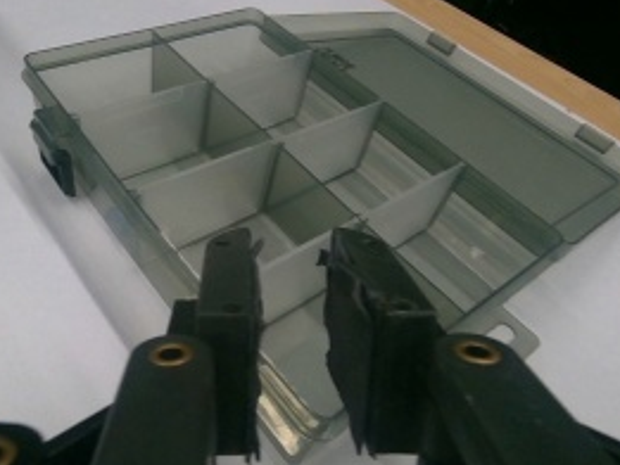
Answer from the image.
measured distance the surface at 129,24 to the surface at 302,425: 29.0 centimetres
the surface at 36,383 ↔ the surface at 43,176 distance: 10.2 centimetres
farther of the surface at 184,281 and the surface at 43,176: the surface at 43,176
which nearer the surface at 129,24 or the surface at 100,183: the surface at 100,183
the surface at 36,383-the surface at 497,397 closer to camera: the surface at 497,397
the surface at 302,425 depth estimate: 13.6 centimetres
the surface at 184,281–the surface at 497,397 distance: 11.7 centimetres
